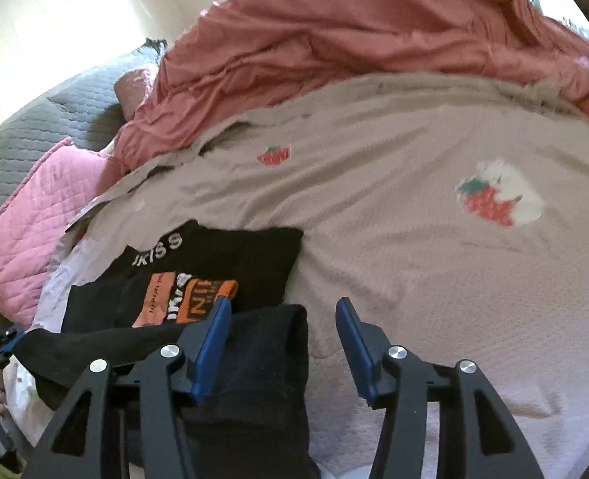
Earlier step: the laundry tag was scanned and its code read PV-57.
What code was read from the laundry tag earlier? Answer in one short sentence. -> The laundry tag's code was PV-57.
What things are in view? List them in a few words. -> Bed, sheet, blanket, pillows, black cloth, gripper jaws
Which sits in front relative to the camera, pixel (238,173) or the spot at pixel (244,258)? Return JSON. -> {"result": "spot at pixel (244,258)"}
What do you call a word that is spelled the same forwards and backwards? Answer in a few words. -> A palindrome
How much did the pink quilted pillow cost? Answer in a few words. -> Can't tell from the photo
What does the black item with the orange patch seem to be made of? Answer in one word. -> Fabric
